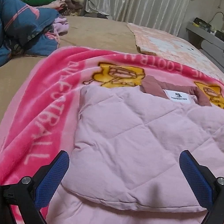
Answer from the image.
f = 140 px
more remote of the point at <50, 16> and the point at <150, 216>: The point at <50, 16>
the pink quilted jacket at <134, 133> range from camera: 0.193 meters
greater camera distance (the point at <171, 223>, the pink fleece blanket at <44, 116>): The pink fleece blanket at <44, 116>
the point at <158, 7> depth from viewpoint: 1.841 meters
